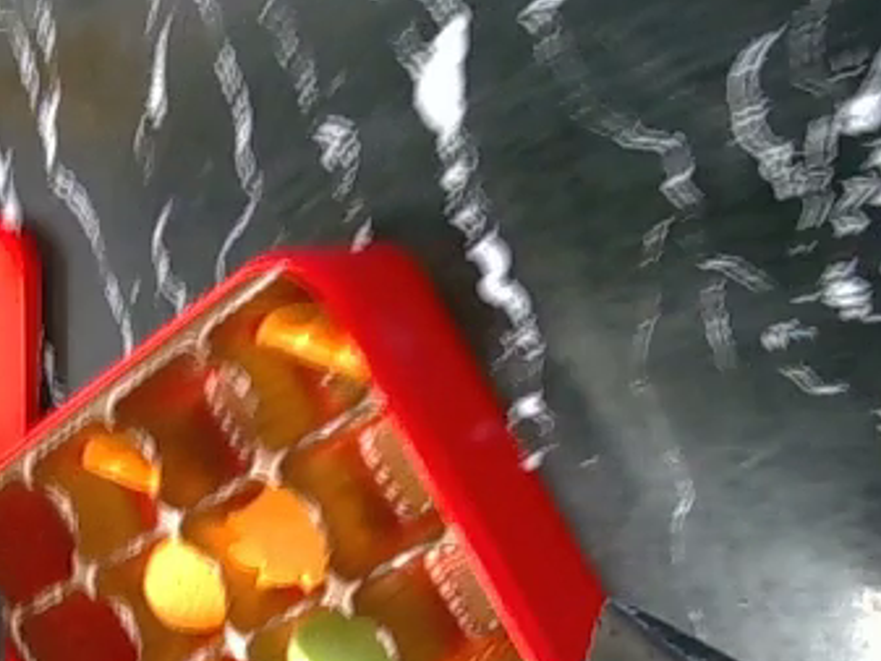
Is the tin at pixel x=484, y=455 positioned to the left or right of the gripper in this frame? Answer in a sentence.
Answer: For alignment with the tin at pixel x=484, y=455, the direction of travel is right.
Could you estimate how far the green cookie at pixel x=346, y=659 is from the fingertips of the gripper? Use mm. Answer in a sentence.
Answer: The separation between the fingertips and the green cookie at pixel x=346, y=659 measures 166 mm.
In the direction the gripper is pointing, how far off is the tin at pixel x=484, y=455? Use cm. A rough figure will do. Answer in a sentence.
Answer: The approach-axis offset between the TCP and the tin at pixel x=484, y=455 is 11 cm.
